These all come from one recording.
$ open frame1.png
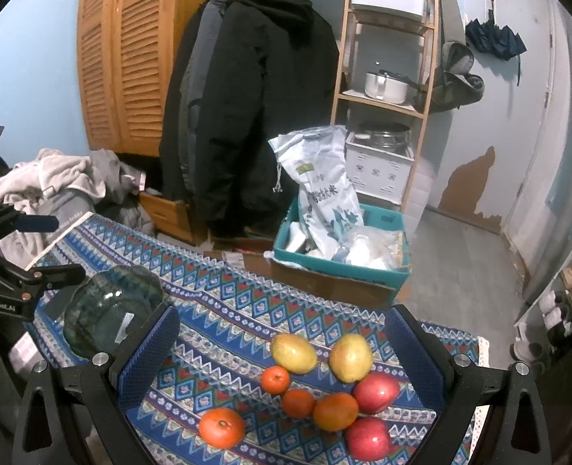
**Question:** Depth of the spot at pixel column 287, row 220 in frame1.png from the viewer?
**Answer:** 0.695 metres

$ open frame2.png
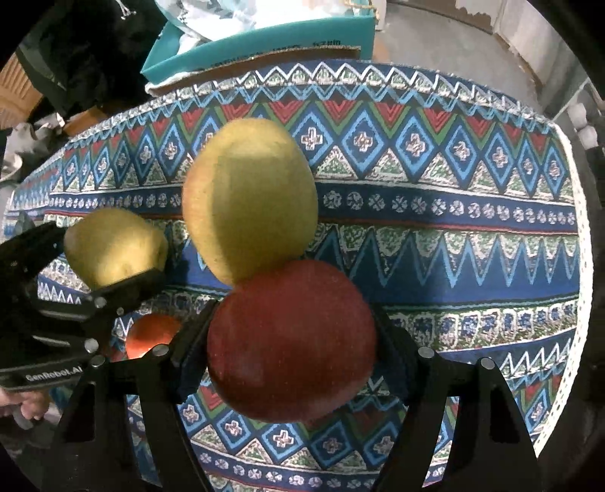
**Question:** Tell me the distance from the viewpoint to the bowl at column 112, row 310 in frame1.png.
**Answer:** 0.416 metres

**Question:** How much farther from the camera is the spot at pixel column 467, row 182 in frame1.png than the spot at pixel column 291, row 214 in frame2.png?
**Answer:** 1.194 metres

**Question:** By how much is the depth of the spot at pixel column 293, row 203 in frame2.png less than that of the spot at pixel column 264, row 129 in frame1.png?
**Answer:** 0.537 metres

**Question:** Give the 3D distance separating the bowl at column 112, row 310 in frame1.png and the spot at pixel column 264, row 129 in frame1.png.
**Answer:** 0.582 metres

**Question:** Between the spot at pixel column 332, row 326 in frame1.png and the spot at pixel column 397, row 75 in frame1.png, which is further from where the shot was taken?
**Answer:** the spot at pixel column 397, row 75 in frame1.png

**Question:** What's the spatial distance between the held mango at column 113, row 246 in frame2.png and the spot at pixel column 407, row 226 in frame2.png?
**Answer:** 0.179 metres

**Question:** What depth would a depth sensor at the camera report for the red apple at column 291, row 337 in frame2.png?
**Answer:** 0.074 metres

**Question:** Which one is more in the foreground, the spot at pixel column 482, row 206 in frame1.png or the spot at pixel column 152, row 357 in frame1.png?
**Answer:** the spot at pixel column 152, row 357 in frame1.png

